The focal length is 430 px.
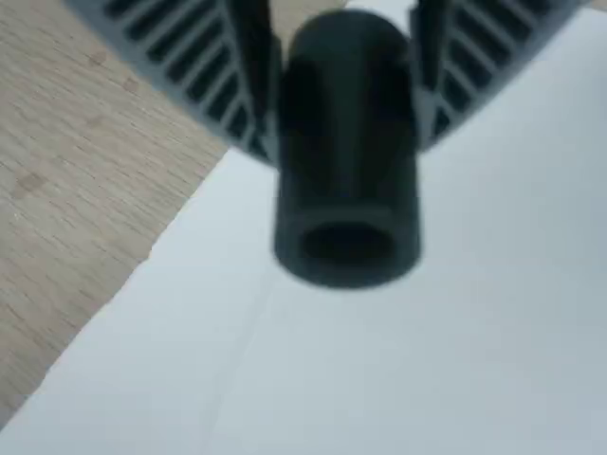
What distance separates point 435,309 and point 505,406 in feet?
0.284

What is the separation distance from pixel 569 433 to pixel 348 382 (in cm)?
14.9

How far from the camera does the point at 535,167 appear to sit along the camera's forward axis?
0.218 metres

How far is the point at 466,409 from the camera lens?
0.274 meters

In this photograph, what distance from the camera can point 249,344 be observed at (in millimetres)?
257

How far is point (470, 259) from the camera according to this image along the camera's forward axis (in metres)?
0.237

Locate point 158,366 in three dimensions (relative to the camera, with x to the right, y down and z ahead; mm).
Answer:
(-94, 84, 261)

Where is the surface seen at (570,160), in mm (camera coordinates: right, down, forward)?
(130, -34, 217)

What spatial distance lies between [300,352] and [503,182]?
0.492 feet

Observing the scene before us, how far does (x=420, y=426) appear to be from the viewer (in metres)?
0.277

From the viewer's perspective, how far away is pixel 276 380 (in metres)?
0.267

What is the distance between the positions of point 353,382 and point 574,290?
0.140 metres

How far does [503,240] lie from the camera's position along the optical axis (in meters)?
0.233

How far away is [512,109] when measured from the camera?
208 mm
